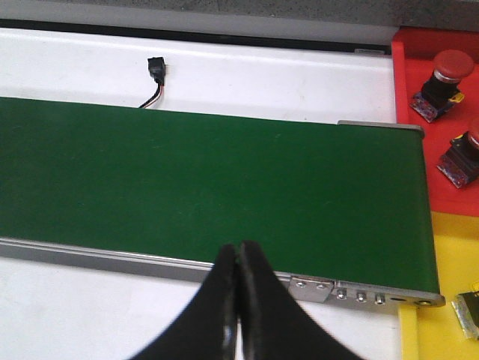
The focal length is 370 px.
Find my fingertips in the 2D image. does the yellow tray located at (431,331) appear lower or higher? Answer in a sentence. In the 2D image, the yellow tray located at (431,331) appears lower than the fingertips.
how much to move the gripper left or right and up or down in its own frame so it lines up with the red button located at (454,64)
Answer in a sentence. The sideways and vertical offset from the gripper's axis to the red button located at (454,64) is 8.5 inches to the right and 1.6 inches up.
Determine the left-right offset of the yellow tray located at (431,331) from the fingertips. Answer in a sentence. To be in line with the yellow tray located at (431,331), the fingertips should slide 6.5 inches to the right.
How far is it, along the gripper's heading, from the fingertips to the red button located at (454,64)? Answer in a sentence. Projected onto the approach axis, the distance from the fingertips to the red button located at (454,64) comes to 11.6 inches.
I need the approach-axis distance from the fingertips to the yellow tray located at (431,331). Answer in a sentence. The along-axis distance from the fingertips to the yellow tray located at (431,331) works out to 6.2 inches.
